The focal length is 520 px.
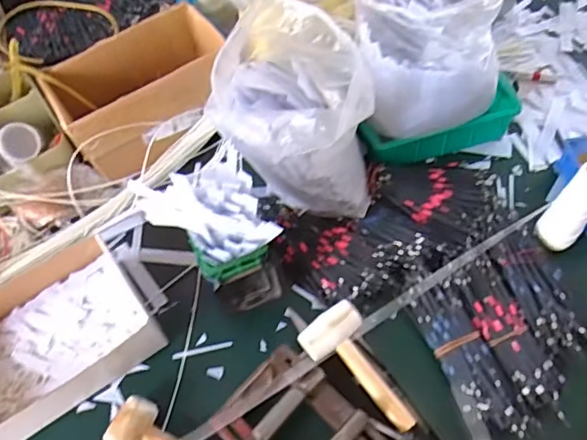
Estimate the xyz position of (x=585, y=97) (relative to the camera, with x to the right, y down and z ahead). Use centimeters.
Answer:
(50.0, -20.9, 89.4)

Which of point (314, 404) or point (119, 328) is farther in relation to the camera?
point (119, 328)

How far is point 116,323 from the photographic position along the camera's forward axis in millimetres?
719

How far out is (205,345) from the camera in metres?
0.72

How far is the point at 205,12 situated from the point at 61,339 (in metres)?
0.62

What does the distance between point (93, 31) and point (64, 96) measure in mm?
297

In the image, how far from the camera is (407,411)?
639 millimetres

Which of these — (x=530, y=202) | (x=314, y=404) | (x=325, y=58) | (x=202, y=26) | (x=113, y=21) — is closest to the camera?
(x=314, y=404)

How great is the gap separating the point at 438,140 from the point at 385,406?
0.42m

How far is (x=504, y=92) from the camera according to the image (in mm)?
834

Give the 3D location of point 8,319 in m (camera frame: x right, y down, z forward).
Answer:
(-0.393, 0.138, 0.727)

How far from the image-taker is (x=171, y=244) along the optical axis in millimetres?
840

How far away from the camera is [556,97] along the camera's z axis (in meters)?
0.90

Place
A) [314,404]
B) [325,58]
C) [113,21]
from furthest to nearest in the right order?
[113,21] > [325,58] > [314,404]

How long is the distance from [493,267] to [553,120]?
0.33 m

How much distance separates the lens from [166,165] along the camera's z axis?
2.812ft

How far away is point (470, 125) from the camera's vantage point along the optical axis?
0.83 meters

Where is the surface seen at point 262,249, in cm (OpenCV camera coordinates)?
(-3.8, 3.7, 64.9)

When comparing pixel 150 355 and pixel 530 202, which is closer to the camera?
pixel 150 355

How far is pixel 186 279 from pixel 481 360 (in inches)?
16.60

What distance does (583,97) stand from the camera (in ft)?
2.94

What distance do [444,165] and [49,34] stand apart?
838 mm

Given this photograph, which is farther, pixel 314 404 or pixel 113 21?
pixel 113 21
